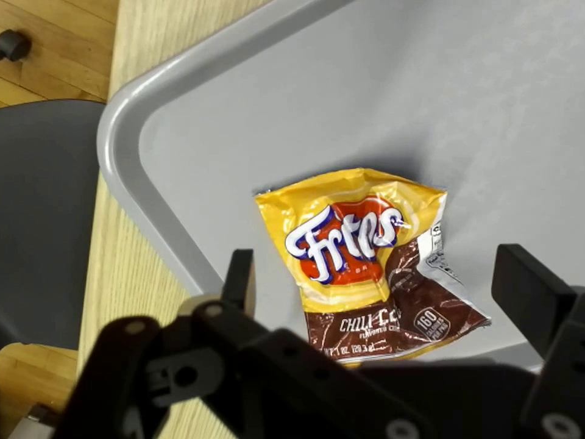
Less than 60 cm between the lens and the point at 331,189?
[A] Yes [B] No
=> A
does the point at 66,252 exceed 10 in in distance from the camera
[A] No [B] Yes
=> B
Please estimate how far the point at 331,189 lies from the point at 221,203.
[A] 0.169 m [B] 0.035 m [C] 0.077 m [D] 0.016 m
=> C
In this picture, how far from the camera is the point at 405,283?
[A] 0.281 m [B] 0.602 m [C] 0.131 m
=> A
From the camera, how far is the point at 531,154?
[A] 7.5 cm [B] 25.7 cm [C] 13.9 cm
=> B
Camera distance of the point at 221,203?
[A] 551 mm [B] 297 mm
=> B
